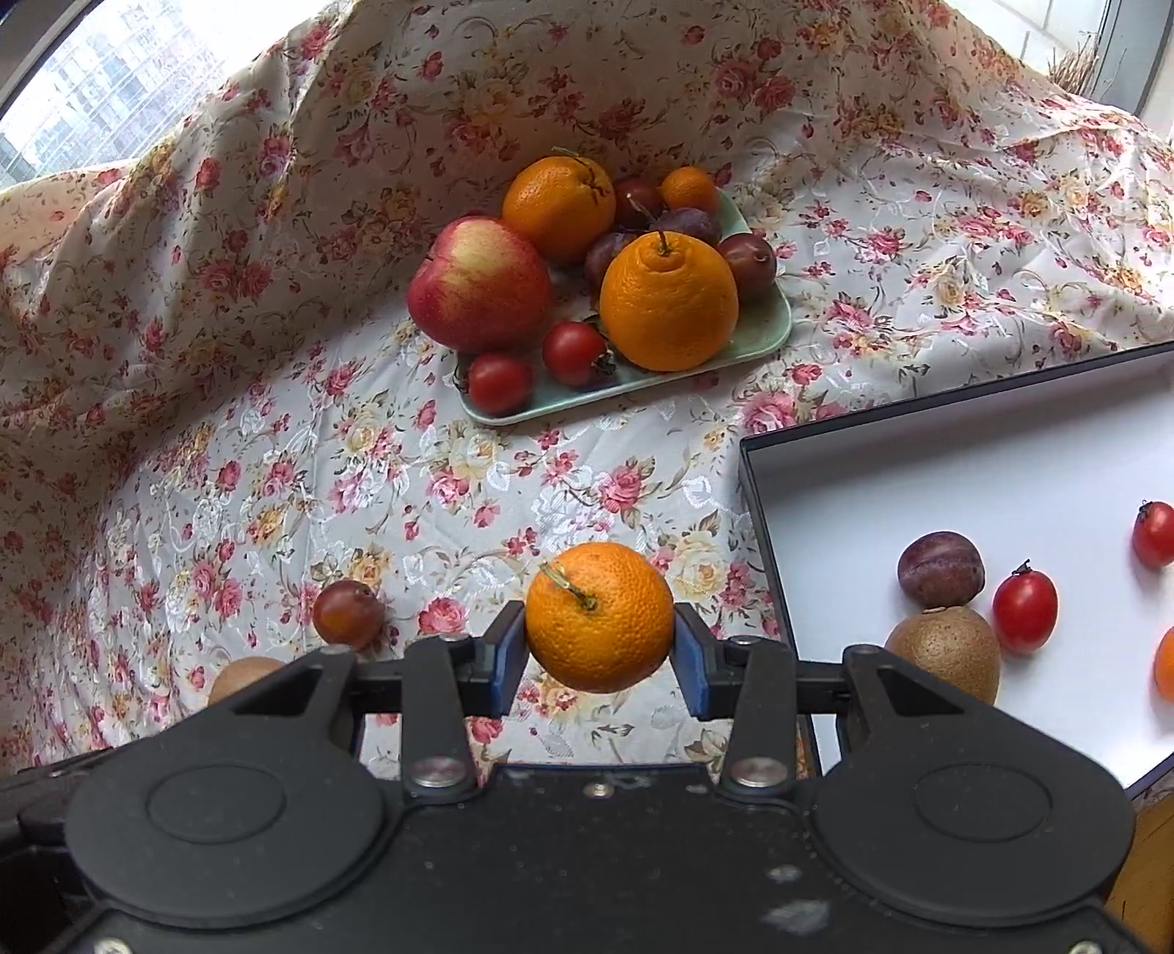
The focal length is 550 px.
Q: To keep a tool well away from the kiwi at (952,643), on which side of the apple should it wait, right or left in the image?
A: left
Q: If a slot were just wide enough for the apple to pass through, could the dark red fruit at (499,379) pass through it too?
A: yes
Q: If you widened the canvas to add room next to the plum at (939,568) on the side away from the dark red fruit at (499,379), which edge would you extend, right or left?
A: right
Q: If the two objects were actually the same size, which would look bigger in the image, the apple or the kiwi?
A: the kiwi
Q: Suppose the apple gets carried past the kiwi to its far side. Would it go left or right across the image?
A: right
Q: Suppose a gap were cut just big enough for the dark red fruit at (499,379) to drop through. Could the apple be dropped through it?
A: no
